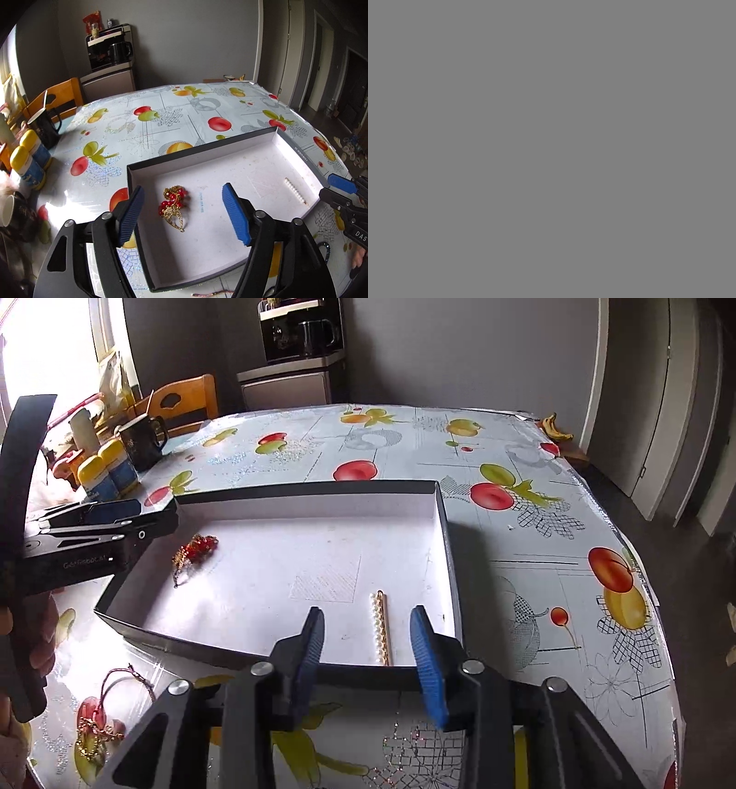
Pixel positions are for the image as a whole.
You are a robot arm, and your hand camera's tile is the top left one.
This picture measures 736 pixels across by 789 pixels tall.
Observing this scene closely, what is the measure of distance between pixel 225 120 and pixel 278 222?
29.3 centimetres

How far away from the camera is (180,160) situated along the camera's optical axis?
21.7 centimetres

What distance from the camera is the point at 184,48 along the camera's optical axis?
3.404 ft

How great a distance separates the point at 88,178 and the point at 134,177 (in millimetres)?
109

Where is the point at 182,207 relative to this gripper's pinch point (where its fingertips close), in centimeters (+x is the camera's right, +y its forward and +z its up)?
(-0.2, 5.5, -4.2)

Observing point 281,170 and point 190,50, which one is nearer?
point 281,170

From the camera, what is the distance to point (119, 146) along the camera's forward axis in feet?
0.923

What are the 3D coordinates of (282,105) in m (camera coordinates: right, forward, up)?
(0.354, 0.404, 0.169)

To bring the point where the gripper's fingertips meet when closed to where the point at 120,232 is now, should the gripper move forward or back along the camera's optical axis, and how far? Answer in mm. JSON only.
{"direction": "back", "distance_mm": 66}

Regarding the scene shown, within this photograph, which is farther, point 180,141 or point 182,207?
point 180,141

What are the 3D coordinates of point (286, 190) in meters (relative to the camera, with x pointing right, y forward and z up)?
(0.172, 0.186, -0.065)

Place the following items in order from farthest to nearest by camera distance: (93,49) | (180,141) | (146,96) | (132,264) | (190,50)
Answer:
(190,50) > (93,49) > (146,96) > (180,141) > (132,264)

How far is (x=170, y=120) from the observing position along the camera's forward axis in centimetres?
33.4

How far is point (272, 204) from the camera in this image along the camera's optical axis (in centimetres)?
17.4

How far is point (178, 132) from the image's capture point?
0.991 feet

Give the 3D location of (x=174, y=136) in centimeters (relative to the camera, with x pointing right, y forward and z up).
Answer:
(-2.0, 29.3, 3.1)

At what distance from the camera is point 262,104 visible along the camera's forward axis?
1.292 feet

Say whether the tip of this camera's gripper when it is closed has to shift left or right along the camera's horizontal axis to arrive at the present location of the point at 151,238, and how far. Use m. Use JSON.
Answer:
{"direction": "left", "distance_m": 0.041}

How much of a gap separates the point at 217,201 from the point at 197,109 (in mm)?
255

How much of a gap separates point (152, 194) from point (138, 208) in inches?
4.13

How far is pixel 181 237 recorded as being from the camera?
0.155m

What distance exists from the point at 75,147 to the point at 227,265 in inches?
15.73

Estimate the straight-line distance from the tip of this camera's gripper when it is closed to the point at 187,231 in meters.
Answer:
0.074

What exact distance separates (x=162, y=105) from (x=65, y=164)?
1.011 ft

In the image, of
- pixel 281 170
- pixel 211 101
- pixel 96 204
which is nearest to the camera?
pixel 96 204

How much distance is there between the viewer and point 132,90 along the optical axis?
899 millimetres

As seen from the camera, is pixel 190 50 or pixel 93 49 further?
pixel 190 50
